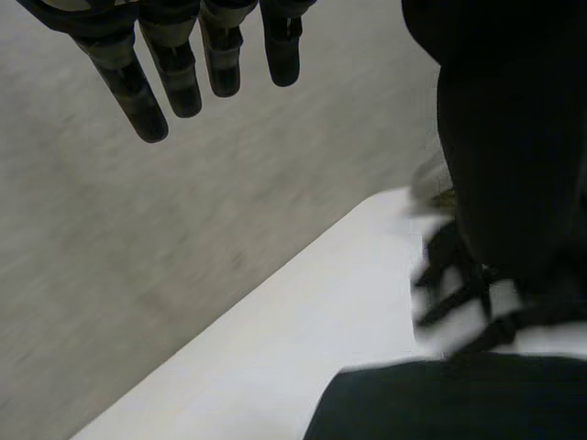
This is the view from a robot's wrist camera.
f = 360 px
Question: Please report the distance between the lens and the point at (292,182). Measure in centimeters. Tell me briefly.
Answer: The depth is 83.0 cm.

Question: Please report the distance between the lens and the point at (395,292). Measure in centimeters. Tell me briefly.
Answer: The depth is 48.4 cm.

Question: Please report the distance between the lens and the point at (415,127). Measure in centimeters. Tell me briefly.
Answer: The depth is 114.8 cm.

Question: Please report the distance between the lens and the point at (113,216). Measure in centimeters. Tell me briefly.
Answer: The depth is 59.8 cm.

